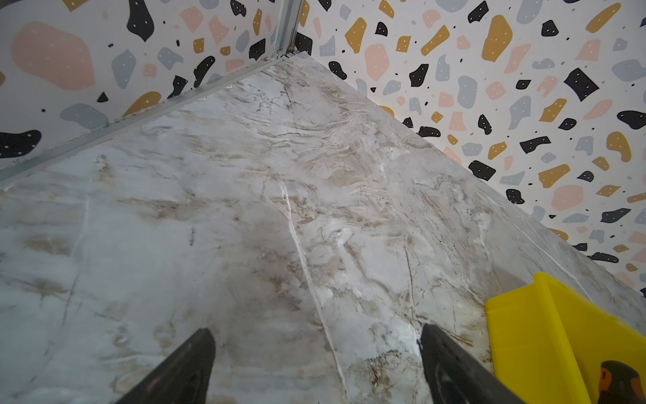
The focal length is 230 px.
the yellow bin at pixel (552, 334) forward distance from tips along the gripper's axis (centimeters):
7.8
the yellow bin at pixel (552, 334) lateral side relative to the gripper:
right
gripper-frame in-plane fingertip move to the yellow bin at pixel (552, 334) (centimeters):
right by 22.1, then down by 10.3
